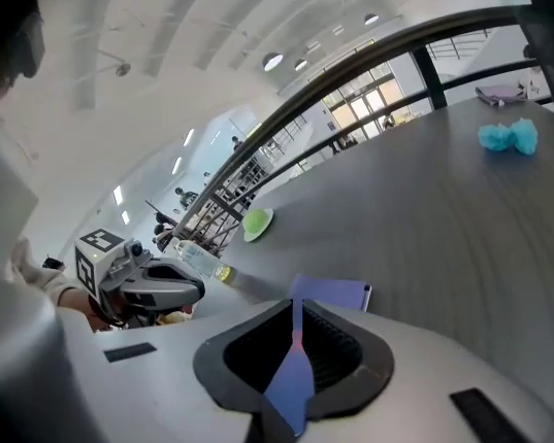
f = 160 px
- What's the extra depth of the spot at pixel [316, 229] beyond the notebook at [338, 293]?
- around 14.1 cm
- How far does the spot at pixel [314, 216] lie from the point of view of this shot?
- around 37.9 cm
- For the log: distance between the notebook at [338, 293] and the spot at pixel [416, 244]?
- around 13.1 cm
- Tell me the distance between the spot at pixel [314, 216] and the spot at pixel [401, 246].
- around 22.2 cm
- How far is the spot at pixel [401, 246] from where the picture was taken?
- around 17.9 cm
